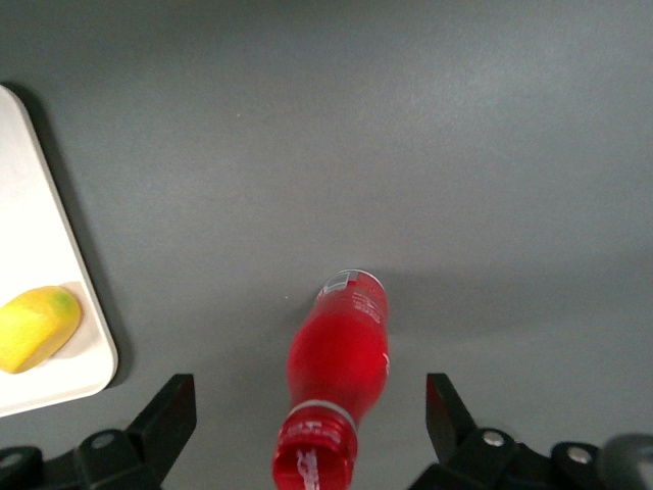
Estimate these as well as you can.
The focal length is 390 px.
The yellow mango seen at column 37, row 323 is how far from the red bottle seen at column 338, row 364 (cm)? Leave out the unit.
24.8
